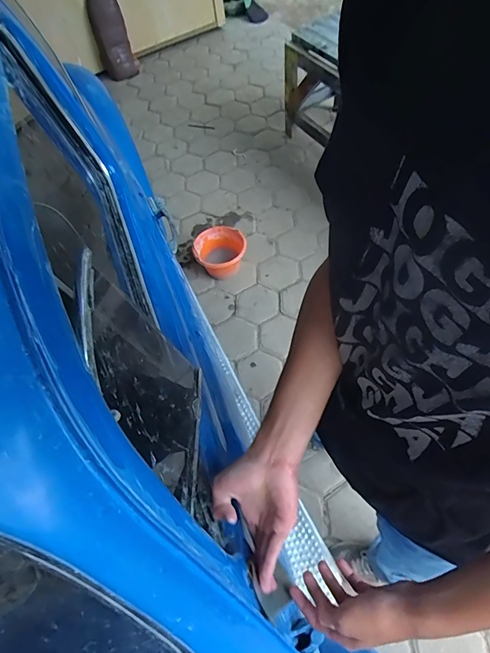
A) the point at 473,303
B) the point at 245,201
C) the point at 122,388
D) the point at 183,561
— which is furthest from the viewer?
the point at 245,201

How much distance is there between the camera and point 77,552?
26.4 centimetres

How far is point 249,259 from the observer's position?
1891 mm

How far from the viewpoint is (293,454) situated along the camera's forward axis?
0.428 metres

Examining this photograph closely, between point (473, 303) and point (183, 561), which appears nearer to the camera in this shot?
point (473, 303)

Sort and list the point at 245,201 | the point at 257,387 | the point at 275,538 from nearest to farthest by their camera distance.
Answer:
the point at 275,538 < the point at 257,387 < the point at 245,201

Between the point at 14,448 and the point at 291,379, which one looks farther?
the point at 291,379

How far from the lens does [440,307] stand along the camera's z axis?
27.0cm

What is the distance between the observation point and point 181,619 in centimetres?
32.2

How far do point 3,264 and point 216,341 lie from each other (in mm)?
1154

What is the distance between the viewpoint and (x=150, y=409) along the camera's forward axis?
429 mm

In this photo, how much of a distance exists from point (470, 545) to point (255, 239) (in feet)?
5.485

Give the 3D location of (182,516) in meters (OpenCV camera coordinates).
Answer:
(-0.056, 0.170, 0.350)

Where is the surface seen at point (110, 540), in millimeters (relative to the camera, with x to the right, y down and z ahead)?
(-96, 153, 279)

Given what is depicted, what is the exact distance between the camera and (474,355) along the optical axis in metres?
0.263

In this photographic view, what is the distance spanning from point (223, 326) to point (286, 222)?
65.7 cm

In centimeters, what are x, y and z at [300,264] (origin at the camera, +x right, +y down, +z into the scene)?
(26.1, -29.3, 183.3)

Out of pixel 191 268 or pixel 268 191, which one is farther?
pixel 268 191

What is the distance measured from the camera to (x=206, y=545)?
1.200 ft

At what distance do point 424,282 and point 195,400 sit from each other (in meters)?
0.366

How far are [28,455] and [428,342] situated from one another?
28.7cm

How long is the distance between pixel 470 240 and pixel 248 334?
1.457 m

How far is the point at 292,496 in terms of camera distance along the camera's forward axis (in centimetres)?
42.4
